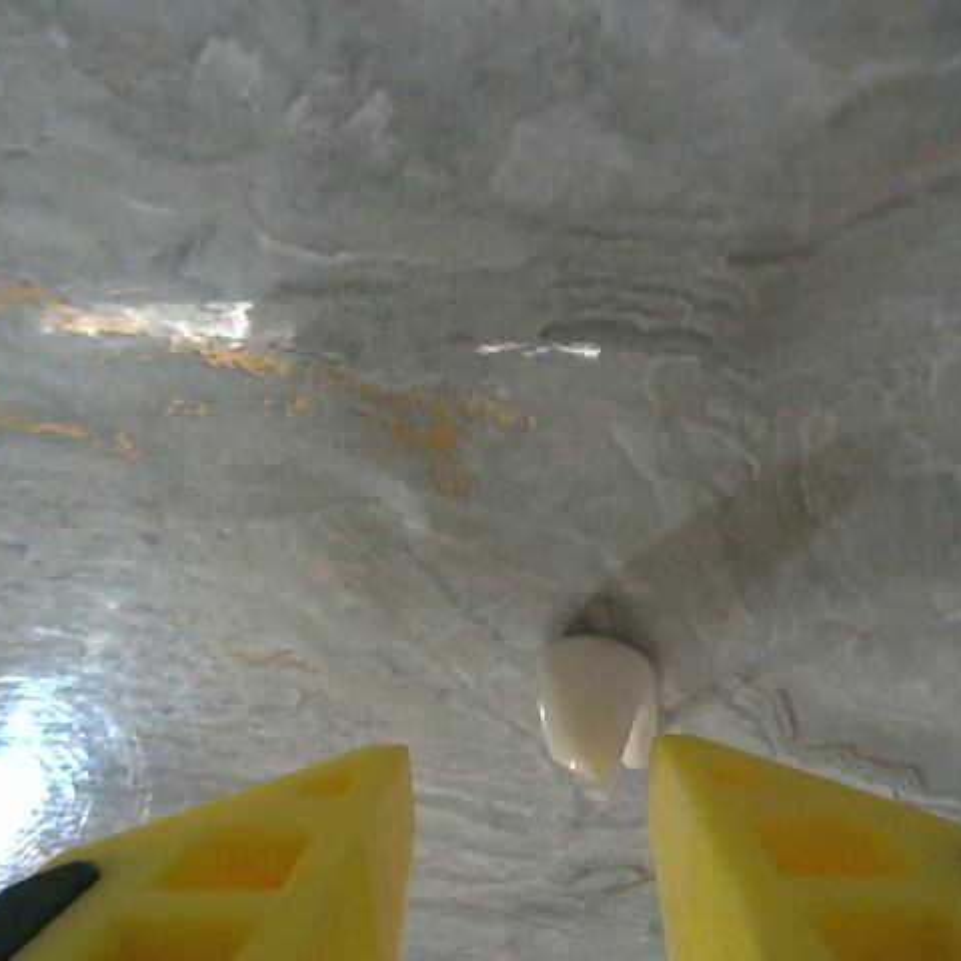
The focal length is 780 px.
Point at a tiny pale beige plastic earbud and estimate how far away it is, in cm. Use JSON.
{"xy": [597, 689], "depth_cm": 10.5}
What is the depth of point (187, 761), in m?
0.132
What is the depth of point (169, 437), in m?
0.088
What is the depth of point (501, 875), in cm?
15.8
